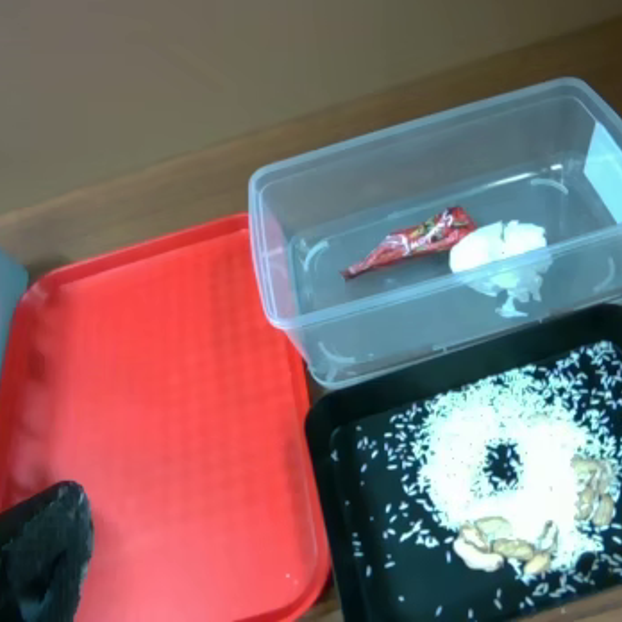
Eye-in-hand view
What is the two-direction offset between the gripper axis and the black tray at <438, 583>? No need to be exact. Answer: Right 5 centimeters, down 27 centimeters
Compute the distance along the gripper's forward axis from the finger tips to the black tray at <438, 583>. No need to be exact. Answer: 21 centimeters
